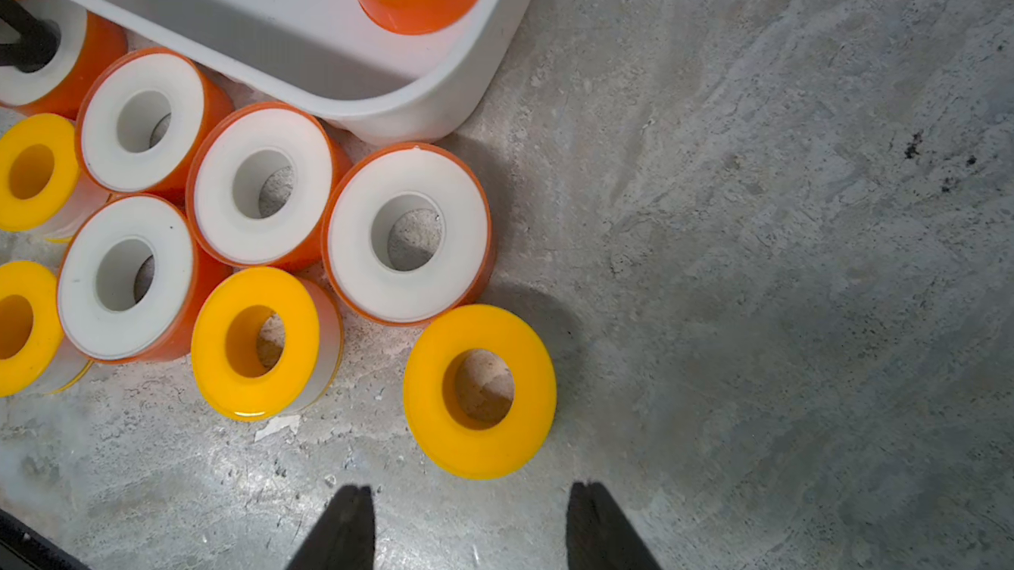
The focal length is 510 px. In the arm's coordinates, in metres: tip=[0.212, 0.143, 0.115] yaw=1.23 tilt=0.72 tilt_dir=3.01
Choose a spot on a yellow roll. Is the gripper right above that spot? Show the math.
Yellow roll: at (479, 390)
Where the gripper would land: (504, 438)
Gap right in the image ≈ -0.012 m
Gap up in the image ≈ 0.014 m
Image right, in the arm's axes = (cos(yaw), sin(yaw)) = (cos(1.23), sin(1.23)) = (0.334, 0.942)
Image up, in the arm's axes = (-sin(yaw), cos(yaw)) = (-0.942, 0.334)
Move = gap right * image right + gap up * image up = -0.012 * (0.334, 0.942) + 0.014 * (-0.942, 0.334) = (-0.017, -0.007) m
Goal = tip + move = (0.212, 0.143) + (-0.017, -0.007) = (0.195, 0.136) m
Length of the move = sqrt((-0.017)^2 + (-0.007)^2) = 0.018 m
Lined up (within 0.02 m)? 0.018 < 0.02, so yes
